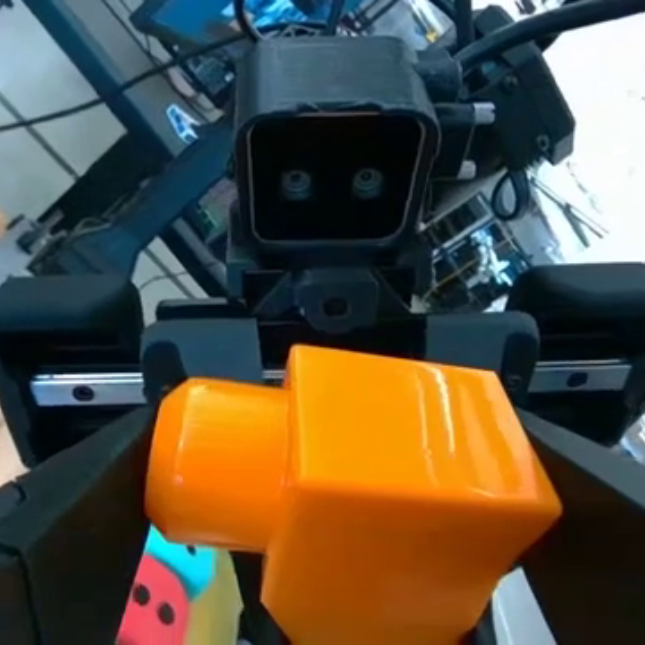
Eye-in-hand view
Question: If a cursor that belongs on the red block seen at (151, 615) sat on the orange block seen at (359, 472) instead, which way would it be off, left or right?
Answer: right

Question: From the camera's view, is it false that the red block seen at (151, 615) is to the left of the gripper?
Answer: no

